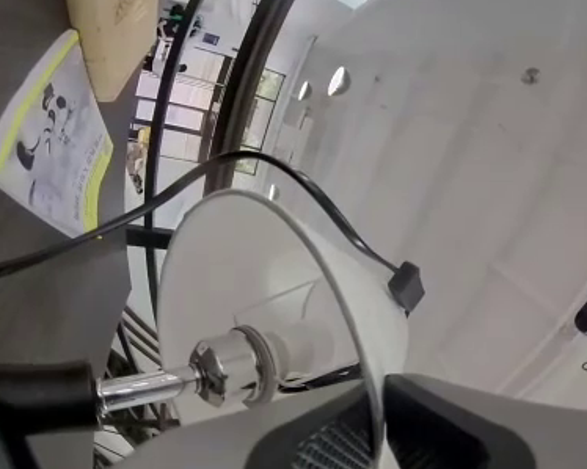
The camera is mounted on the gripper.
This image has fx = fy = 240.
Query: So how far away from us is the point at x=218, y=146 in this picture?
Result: Relative to the camera, the point at x=218, y=146 sits at a depth of 72 centimeters.
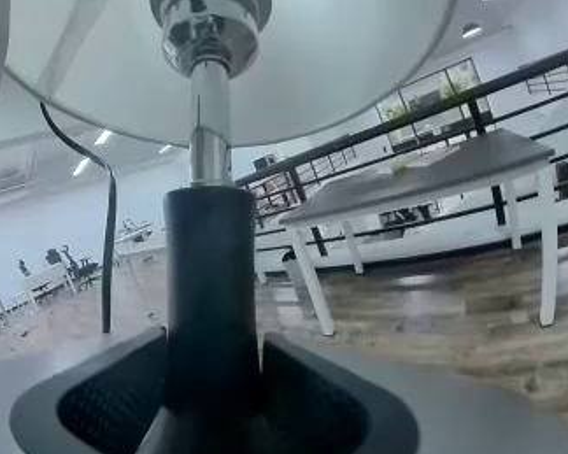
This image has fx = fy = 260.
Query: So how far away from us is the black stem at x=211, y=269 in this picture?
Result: Relative to the camera, the black stem at x=211, y=269 sits at a depth of 8 centimeters.
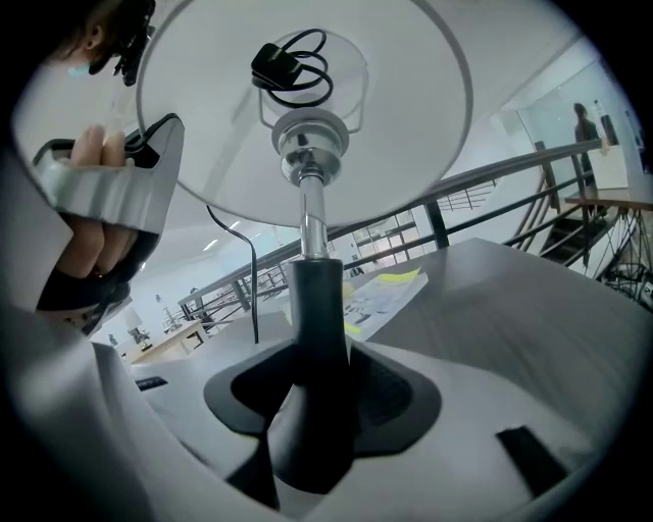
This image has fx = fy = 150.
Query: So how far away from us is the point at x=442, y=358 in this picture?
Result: Relative to the camera, the point at x=442, y=358 sits at a depth of 17 centimeters.
